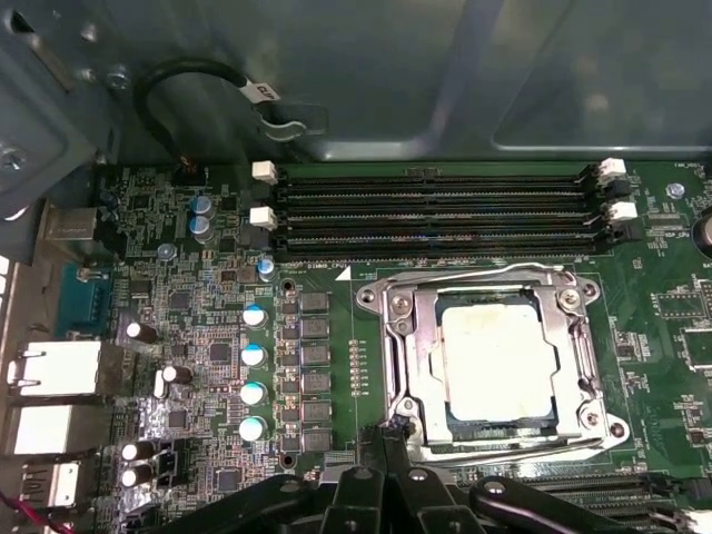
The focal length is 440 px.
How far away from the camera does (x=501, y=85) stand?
0.161 meters

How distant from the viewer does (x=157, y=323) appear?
6.90 inches

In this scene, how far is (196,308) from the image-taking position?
0.583ft

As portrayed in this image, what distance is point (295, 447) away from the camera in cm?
16.3

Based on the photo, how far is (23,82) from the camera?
0.111m

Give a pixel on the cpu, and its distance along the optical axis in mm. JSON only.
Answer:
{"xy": [497, 361], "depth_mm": 170}

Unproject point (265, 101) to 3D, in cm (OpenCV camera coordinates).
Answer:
(-3.3, -6.4, 16.4)

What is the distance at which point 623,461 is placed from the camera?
0.553 feet

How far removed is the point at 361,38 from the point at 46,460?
17.1cm

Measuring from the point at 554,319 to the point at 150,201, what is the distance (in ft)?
0.580

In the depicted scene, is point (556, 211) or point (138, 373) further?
point (556, 211)

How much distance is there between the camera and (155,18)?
0.127m

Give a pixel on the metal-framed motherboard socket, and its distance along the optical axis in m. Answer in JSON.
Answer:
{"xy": [406, 356], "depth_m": 0.171}

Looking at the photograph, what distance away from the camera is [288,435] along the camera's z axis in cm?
16.5

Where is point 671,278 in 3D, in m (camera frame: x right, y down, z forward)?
(0.140, 0.002, 0.193)

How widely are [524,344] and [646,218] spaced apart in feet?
0.300

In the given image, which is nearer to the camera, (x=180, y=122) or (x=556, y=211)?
(x=180, y=122)

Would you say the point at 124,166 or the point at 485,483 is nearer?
the point at 485,483

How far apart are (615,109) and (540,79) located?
1.67 inches
